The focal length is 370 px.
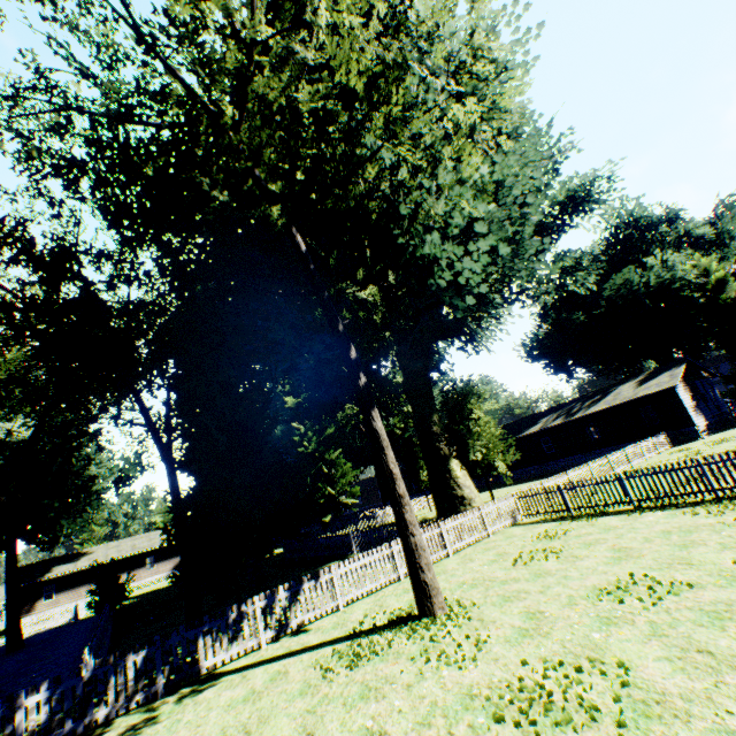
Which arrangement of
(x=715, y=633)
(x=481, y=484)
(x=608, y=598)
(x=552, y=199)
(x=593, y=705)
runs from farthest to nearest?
(x=481, y=484) → (x=552, y=199) → (x=608, y=598) → (x=715, y=633) → (x=593, y=705)

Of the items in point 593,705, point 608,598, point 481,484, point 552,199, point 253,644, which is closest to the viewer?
point 593,705

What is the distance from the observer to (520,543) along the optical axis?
1332cm

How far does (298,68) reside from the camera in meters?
7.63

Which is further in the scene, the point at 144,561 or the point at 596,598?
the point at 144,561

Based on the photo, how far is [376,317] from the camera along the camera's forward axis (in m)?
14.2

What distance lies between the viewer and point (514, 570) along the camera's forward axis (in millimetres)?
10430

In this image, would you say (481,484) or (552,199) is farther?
(481,484)

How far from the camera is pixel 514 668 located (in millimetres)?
5730

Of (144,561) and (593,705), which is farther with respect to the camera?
(144,561)

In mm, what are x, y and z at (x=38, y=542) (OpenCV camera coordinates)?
(-37100, 19618, 41438)

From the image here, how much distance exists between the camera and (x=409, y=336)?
792 inches

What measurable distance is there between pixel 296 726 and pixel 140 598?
128 ft

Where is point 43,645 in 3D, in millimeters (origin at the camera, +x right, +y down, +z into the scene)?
(-20415, 17452, 23125)

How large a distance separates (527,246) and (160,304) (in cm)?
1815

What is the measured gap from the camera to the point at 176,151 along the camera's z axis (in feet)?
32.1

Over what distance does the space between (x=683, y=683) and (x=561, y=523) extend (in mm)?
10986

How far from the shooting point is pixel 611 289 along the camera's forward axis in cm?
4325

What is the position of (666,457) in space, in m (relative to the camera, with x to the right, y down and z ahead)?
(19.96, 5.96, 24.61)

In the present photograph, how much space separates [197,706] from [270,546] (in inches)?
628

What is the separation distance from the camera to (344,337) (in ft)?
35.5

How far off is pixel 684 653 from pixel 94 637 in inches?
665

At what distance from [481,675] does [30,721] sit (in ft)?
30.9
